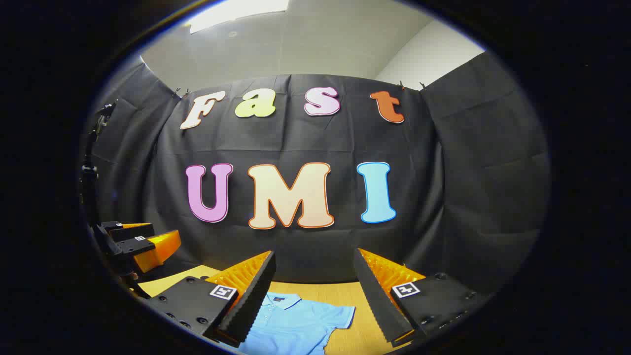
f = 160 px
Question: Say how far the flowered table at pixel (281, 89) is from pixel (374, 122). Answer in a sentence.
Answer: I can't spot any flowered table.

